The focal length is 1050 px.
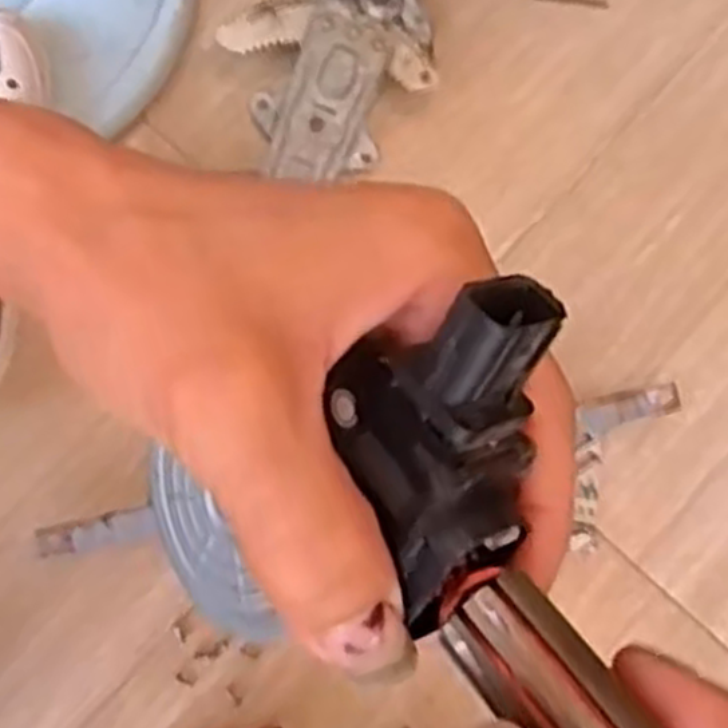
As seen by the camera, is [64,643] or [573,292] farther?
[573,292]

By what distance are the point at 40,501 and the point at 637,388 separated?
0.433m

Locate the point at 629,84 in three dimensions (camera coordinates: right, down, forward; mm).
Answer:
(208, -219, 824)

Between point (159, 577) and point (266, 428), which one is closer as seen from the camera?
point (266, 428)

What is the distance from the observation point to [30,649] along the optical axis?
71.4cm

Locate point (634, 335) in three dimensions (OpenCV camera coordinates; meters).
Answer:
(0.203, -0.022, 0.803)

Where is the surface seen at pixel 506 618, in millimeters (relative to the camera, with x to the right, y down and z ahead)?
(26, 47, 202)

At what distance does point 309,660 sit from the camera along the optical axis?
73.8cm

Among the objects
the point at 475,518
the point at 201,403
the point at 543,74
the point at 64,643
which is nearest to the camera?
the point at 201,403

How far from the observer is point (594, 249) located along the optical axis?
812 millimetres

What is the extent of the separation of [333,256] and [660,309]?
25.53 inches

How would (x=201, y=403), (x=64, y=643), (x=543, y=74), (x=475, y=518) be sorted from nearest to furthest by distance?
(x=201, y=403)
(x=475, y=518)
(x=64, y=643)
(x=543, y=74)

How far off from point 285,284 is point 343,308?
1.2 centimetres

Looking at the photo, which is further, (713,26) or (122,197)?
(713,26)

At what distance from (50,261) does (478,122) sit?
2.007 ft

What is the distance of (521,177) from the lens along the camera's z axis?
31.27 inches

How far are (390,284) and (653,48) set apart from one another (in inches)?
27.81

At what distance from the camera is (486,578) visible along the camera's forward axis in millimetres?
204

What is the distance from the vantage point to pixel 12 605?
28.11 inches

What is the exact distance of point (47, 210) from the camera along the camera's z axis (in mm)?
208

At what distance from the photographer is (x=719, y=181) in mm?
822

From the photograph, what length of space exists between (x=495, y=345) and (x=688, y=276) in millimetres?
671

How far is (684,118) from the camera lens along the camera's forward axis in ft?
2.706
